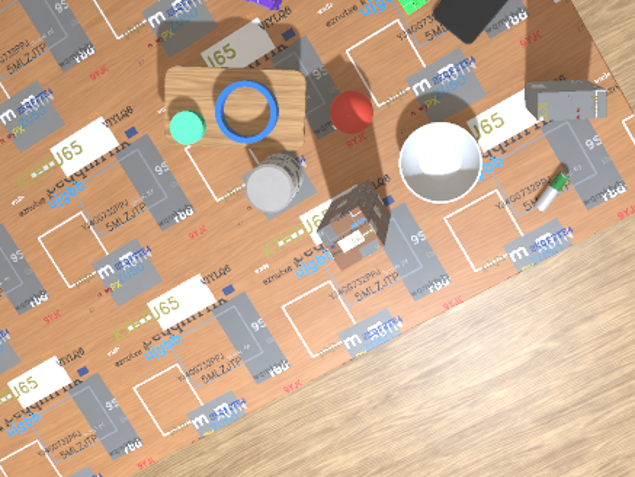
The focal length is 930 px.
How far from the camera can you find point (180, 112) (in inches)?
54.51

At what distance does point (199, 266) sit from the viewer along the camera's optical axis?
1535mm

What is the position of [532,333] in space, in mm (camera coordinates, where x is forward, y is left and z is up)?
(2119, -484, -214)

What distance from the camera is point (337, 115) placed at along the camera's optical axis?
4.558ft

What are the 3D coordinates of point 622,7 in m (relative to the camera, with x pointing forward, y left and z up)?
(1.928, -0.634, 0.479)

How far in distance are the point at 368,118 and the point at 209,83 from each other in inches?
9.63

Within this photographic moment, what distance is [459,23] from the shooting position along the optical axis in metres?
1.384

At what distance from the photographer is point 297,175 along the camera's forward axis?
4.661 feet

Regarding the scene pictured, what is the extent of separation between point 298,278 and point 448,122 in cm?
35.4

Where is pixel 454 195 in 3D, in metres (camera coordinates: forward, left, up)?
(1.420, -0.208, 0.065)

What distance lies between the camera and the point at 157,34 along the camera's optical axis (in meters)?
1.451

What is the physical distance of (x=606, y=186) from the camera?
142.4 cm

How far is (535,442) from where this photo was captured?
2180 mm

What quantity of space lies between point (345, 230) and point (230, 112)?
27.4 centimetres

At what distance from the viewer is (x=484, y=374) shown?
84.85 inches
